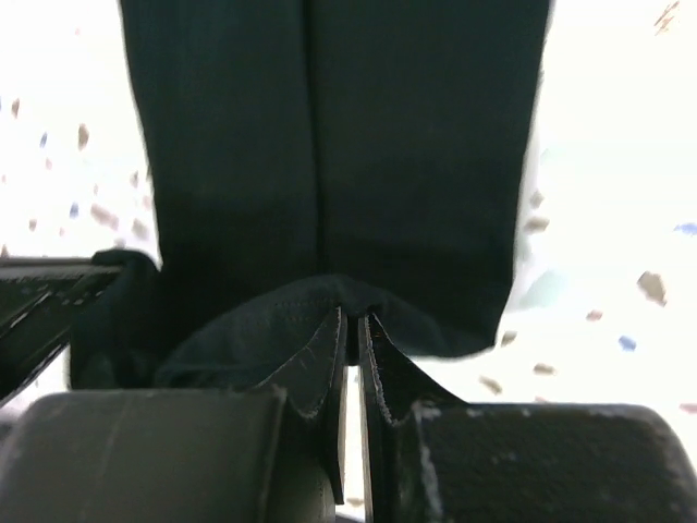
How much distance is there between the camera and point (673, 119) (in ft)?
0.573

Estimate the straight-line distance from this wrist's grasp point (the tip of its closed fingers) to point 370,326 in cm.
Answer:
2.4

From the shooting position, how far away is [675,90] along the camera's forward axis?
0.563ft

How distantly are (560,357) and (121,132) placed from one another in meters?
0.314

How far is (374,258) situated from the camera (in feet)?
0.810

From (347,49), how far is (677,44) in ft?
0.462

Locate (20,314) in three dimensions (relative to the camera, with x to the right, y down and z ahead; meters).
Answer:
(-0.155, 0.021, 0.195)

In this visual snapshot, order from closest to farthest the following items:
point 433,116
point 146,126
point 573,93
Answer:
point 573,93, point 433,116, point 146,126

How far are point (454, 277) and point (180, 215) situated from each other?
0.189 m

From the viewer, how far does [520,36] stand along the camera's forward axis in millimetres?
185

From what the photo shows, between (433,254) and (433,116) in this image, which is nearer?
(433,116)

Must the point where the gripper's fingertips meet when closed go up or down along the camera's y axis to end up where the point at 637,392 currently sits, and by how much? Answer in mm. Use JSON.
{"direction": "down", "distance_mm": 45}

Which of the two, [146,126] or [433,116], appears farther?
[146,126]

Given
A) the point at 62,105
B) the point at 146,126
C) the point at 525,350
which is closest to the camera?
the point at 525,350

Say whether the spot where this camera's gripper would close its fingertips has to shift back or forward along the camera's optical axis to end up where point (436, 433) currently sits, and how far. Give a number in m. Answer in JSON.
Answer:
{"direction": "back", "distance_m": 0.117}

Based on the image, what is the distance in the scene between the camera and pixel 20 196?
364 millimetres

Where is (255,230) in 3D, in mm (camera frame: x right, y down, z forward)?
(-65, -24, 273)

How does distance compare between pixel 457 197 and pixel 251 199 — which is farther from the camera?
pixel 251 199

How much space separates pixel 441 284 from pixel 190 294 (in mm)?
186

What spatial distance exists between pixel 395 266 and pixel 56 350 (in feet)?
0.580

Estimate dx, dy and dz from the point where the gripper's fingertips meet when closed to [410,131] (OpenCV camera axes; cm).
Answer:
(2.8, -8.7, 6.6)

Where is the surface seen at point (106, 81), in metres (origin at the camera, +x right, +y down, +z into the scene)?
(-0.170, -0.126, 0.286)

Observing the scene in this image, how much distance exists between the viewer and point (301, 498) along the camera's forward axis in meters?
0.055

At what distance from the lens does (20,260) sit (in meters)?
0.198

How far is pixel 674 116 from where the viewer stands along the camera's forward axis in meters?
0.174

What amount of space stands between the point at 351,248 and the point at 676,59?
0.559 feet

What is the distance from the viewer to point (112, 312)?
214 millimetres
